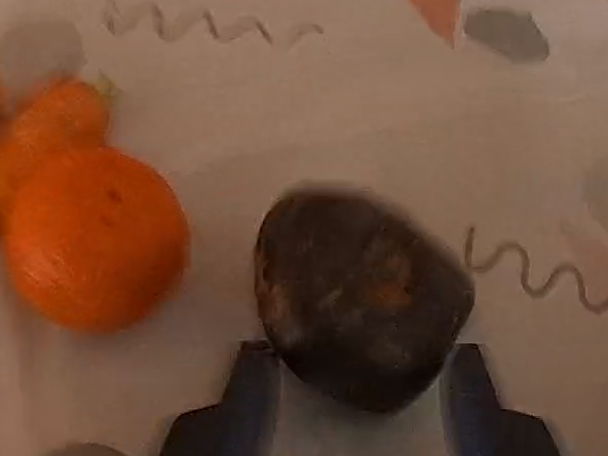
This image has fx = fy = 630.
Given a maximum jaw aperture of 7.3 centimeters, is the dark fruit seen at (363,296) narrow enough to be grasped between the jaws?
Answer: Yes.
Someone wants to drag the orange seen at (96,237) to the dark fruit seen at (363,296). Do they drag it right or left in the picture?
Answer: Right.
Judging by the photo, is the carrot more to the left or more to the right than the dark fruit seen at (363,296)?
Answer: Left.
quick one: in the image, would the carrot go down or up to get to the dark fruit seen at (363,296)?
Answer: Down.
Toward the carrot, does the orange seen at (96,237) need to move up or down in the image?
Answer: Up.
